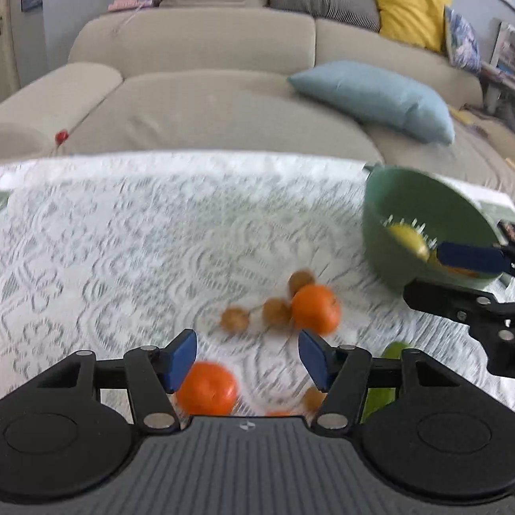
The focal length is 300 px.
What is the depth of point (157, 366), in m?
0.10
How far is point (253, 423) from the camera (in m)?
0.06
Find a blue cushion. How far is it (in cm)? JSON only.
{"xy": [376, 95], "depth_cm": 58.9}
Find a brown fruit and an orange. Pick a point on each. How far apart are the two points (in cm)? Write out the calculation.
Brown fruit: pixel (277, 310), depth ≈ 25.4 cm
Orange: pixel (316, 310), depth ≈ 23.7 cm
Offset across the image ≈ 3.1 cm
Depth offset = 25.4 - 23.7 = 1.7 cm
Straight-line distance = √(offset across the image² + depth offset²) = √(3.1² + 1.7²) = 3.5 cm
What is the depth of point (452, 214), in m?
0.34
